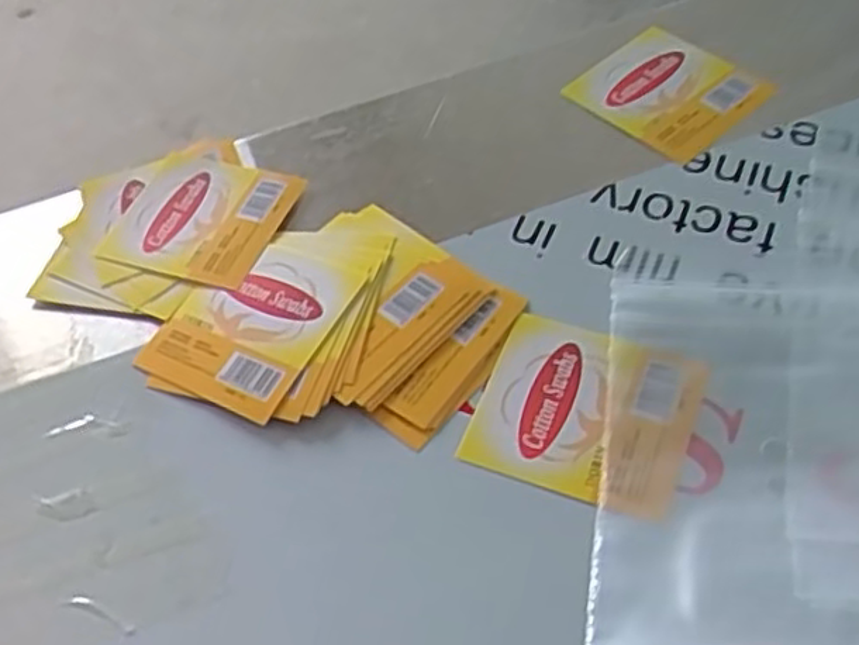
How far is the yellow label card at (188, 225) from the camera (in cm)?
23.4
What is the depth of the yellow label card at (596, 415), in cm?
18.9
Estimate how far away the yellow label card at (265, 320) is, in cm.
21.0
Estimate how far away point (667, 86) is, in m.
0.24
